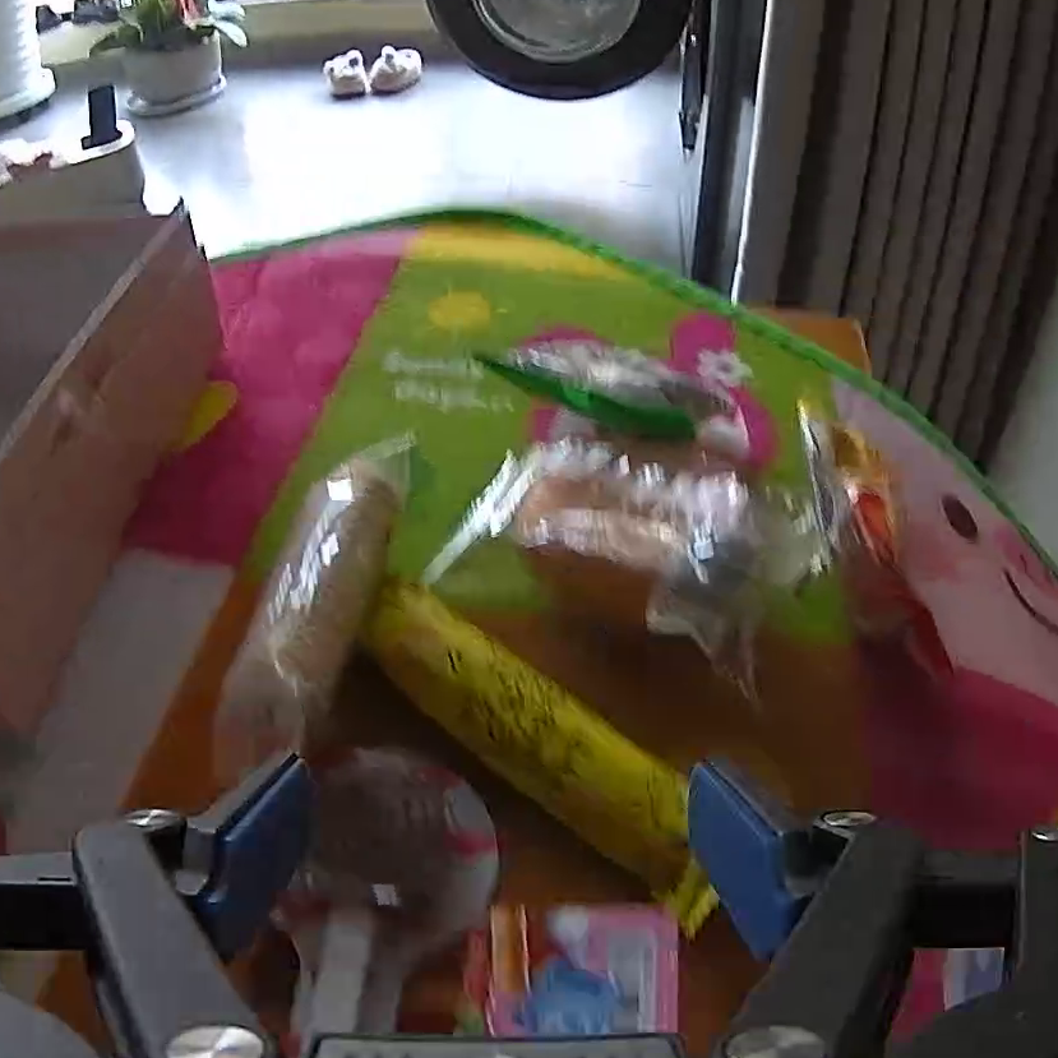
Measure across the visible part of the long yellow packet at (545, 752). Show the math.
Physical size ≈ 2.8 cm
Endpoints: (515, 789), (585, 704)
Size in the image = sqrt((585 - 515)^2 + (789 - 704)^2) = 110 px
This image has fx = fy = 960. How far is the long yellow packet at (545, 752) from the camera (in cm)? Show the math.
Depth = focal length * physical size / size in the image = 960 * 2.8 / 110 = 24.4 cm
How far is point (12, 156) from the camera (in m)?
1.060
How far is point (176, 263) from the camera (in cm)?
33.2
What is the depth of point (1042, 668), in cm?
28.0
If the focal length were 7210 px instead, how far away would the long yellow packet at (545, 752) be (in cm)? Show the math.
Depth = focal length * physical size / size in the image = 7210 * 2.8 / 110 = 183.5 cm
